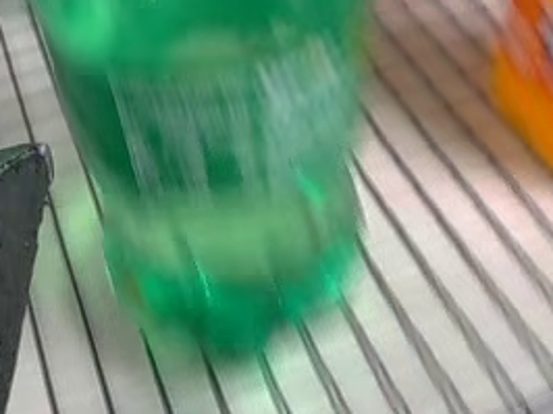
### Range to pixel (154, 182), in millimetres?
156 mm

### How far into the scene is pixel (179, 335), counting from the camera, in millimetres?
203 mm

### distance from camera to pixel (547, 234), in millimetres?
227 mm

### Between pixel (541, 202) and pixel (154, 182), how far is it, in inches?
4.9 in

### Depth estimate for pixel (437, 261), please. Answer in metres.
0.222 m

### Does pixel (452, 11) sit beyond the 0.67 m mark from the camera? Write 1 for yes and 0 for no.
0

